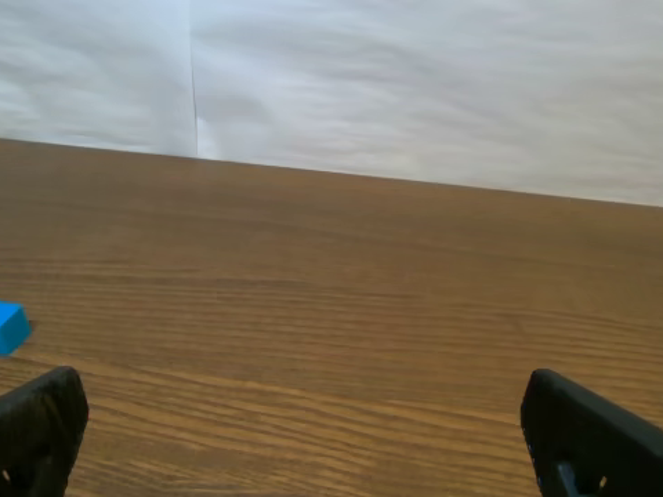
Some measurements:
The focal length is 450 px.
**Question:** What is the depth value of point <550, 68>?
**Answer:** 54.2 centimetres

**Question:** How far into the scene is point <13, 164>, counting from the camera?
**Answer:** 57.1 centimetres

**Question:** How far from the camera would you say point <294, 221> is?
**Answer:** 50.8 centimetres

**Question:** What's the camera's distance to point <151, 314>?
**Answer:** 35.9 centimetres

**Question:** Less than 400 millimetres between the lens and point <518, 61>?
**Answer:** No

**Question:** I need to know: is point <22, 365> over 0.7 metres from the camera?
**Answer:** No

